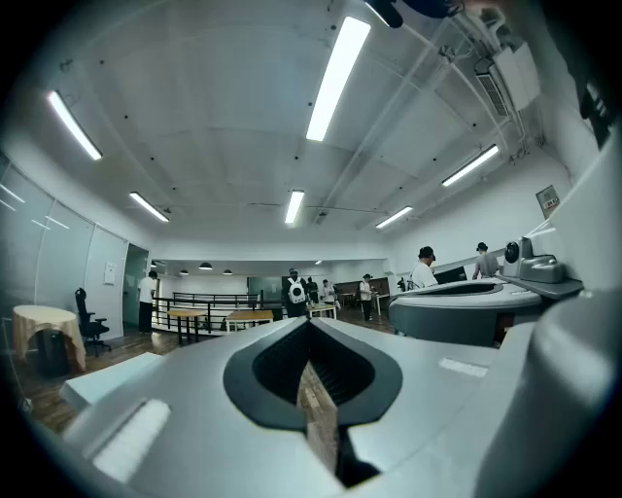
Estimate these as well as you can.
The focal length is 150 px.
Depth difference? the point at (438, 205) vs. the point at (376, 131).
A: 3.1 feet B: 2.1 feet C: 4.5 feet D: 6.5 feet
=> C
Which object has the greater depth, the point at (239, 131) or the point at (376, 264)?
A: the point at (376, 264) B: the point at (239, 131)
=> A
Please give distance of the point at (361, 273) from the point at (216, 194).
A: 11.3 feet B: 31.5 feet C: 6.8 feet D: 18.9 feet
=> D
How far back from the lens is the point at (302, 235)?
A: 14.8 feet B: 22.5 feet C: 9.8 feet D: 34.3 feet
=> A
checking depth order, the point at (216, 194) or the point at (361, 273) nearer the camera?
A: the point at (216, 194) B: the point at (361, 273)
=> A
